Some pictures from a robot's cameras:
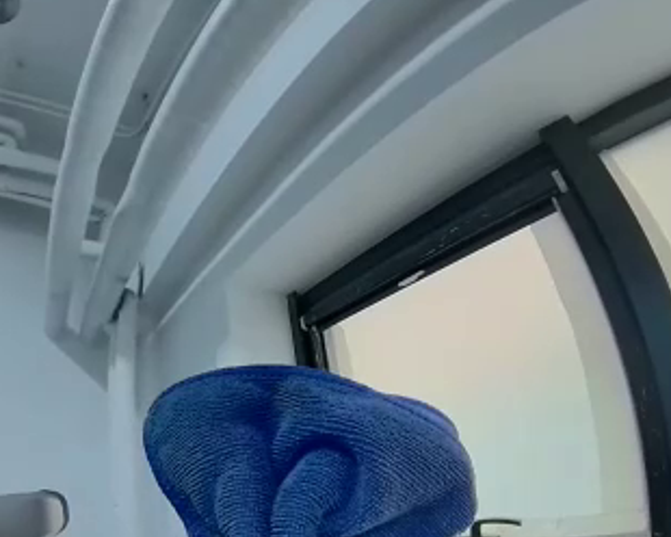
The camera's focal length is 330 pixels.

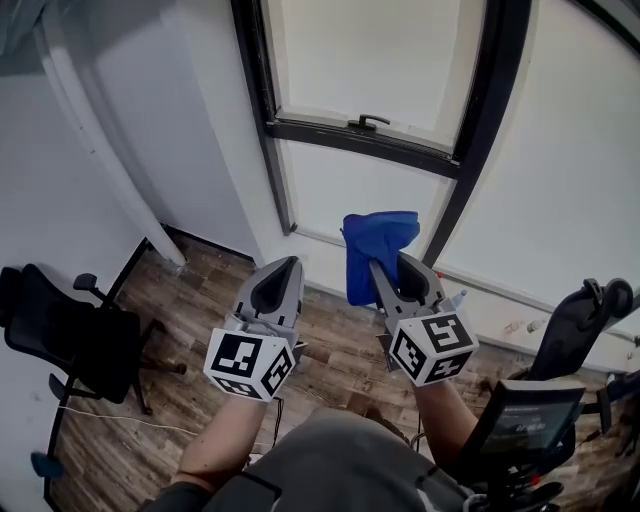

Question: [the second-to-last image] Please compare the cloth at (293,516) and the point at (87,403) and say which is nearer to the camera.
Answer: The cloth at (293,516) is nearer the lens.

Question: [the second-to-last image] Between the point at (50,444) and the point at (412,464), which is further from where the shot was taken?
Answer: Probably the point at (50,444).

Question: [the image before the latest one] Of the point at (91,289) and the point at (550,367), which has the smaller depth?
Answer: the point at (550,367)

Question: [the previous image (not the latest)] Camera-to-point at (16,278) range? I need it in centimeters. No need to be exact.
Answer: The camera is 131 centimetres from the point at (16,278).

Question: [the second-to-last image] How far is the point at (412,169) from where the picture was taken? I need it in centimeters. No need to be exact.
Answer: Around 80 centimetres.

